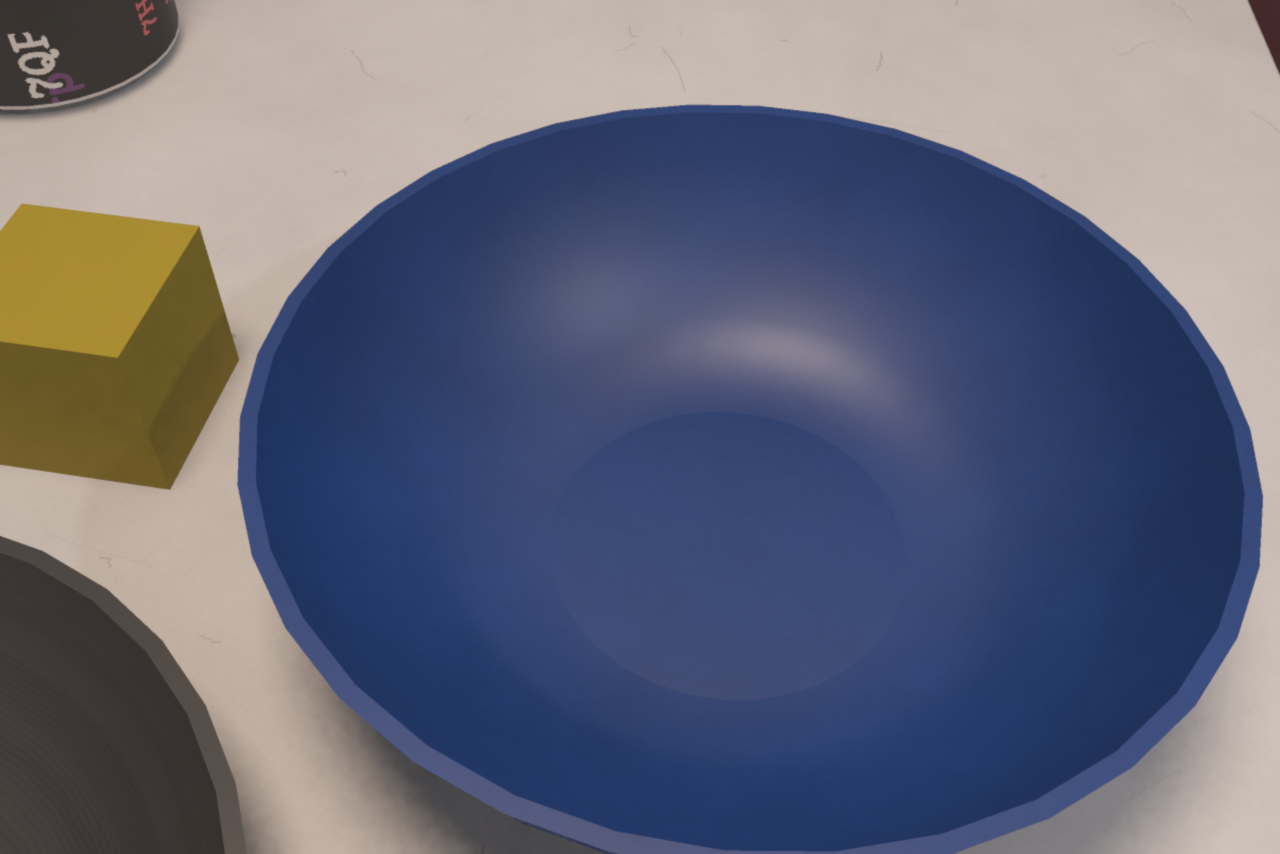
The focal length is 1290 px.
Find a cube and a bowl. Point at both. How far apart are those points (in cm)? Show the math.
Cube: at (107, 344), depth: about 24.8 cm
Bowl: at (749, 486), depth: about 27.4 cm
Offset across the image: about 12.8 cm
Depth offset = 27.4 - 24.8 = 2.6 cm
Straight-line distance = sqrt(offset across the image^2 + depth offset^2) = sqrt(12.8^2 + 2.6^2) = 13.1 cm
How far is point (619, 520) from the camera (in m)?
0.267
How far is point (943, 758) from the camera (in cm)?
21.9
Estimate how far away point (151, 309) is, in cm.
25.6
